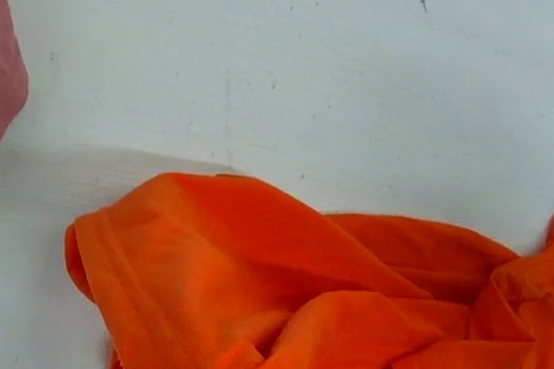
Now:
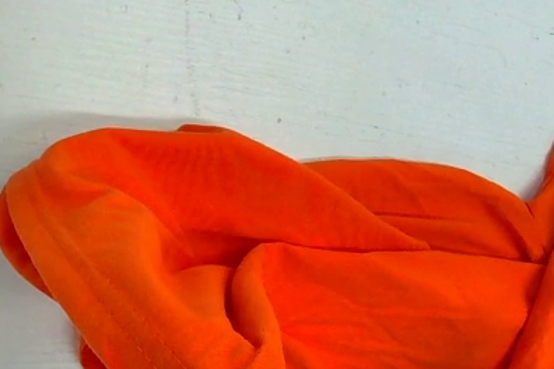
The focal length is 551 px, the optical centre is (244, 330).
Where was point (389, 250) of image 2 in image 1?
[396, 298]
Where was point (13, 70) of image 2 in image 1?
[76, 122]
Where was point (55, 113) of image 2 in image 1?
[108, 160]
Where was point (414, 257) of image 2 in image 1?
[419, 306]
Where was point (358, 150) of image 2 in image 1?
[373, 206]
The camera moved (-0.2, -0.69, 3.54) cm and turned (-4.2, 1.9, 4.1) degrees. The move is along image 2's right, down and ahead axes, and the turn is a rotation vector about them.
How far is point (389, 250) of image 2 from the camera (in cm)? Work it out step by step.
Same point in image 1: (396, 298)
Lens distortion: small
Corrected for the turn = (396, 298) rotated by (4.2, -1.9, -4.1) degrees = (373, 248)
Shift in x = 373 − 389 = -16 px
Pixels from centre = 373 − 244 = 129 px
Depth = (focal length × move right − pixels from centre × move ahead) ÷ shift = (551 × (-0.2) − 129 × 3.54) ÷ (-16) = (-110.2 − 456.66) ÷ (-16) = -566.86 ÷ (-16) = 35.4 cm
